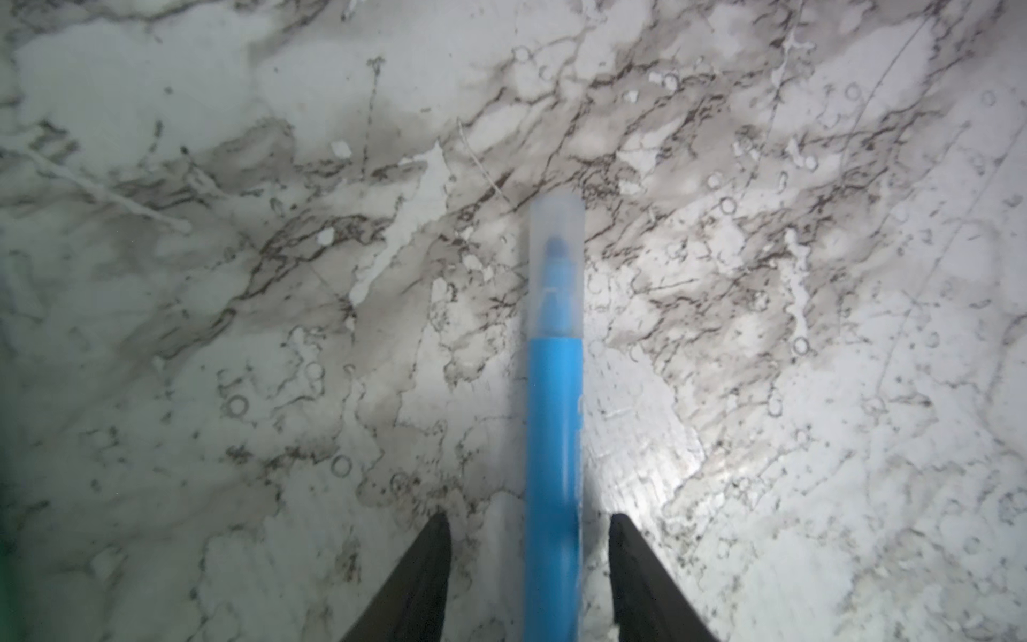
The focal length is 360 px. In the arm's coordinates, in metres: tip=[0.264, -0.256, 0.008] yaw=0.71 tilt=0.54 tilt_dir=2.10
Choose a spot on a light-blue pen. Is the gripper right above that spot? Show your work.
Light-blue pen: at (551, 377)
Where the gripper would land: (525, 529)
Error right in the picture ≈ 0.006 m
Error up in the picture ≈ 0.038 m
Picture right, in the arm's axes = (cos(yaw), sin(yaw)) = (cos(0.71), sin(0.71)) = (0.758, 0.652)
Picture up, in the arm's axes = (-sin(yaw), cos(yaw)) = (-0.652, 0.758)
Move = error right * picture right + error up * picture up = 0.006 * (0.758, 0.652) + 0.038 * (-0.652, 0.758) = (-0.020, 0.033) m
New position = tip + move = (0.264, -0.256) + (-0.020, 0.033) = (0.244, -0.223) m
Distance to move = sqrt((-0.020)^2 + 0.033^2) = 0.039 m
Lined up (within 0.02 m)? 0.039 >= 0.02, so no
